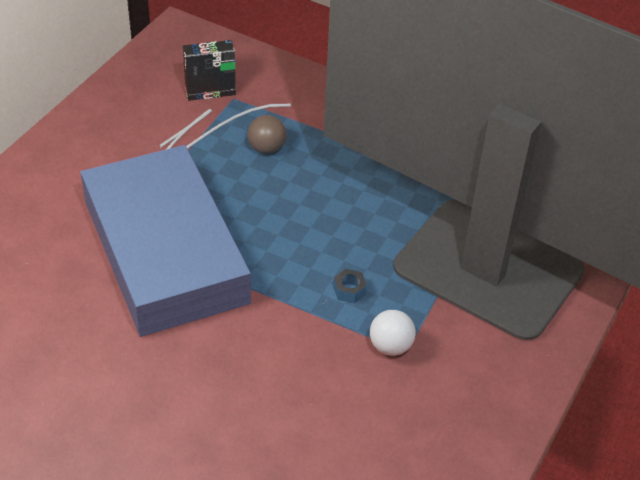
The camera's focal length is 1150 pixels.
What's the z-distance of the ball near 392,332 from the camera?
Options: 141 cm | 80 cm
141 cm

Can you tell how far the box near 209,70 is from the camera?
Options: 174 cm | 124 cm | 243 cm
174 cm

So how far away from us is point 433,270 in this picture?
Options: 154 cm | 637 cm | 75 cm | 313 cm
154 cm

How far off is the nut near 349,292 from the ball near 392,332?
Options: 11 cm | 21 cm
11 cm

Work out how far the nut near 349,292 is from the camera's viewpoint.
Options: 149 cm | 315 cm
149 cm

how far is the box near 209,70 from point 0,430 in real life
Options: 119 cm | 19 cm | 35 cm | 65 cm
65 cm

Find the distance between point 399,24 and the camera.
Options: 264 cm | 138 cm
138 cm

